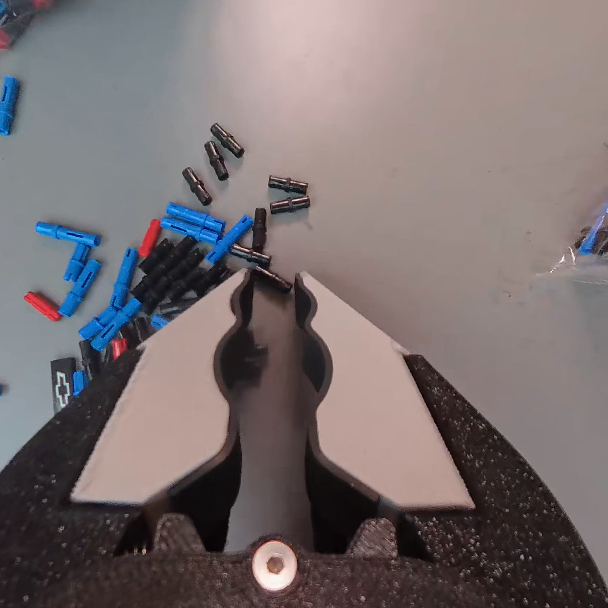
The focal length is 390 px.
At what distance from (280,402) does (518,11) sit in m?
0.20

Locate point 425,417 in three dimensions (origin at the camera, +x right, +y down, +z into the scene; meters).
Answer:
(0.024, 0.023, 0.080)

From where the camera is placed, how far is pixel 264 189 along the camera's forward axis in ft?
0.53

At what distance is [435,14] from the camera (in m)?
0.18

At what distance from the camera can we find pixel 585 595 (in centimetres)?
5.4

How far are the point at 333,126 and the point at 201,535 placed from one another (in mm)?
170

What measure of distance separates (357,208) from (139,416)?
121 mm

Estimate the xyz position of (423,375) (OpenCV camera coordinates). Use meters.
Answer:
(0.027, 0.017, 0.091)

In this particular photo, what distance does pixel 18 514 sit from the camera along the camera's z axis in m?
0.06

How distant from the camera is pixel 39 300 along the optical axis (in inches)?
5.53

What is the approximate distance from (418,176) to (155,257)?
113mm

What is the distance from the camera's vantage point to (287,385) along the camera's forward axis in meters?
0.15

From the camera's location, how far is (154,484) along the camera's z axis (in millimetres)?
63

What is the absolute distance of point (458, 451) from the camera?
0.241 feet

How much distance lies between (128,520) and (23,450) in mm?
28

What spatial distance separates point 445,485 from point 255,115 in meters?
0.16

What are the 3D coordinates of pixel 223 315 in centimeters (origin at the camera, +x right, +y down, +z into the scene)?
(-2.3, 0.4, 10.7)

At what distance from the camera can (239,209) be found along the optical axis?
0.521 feet
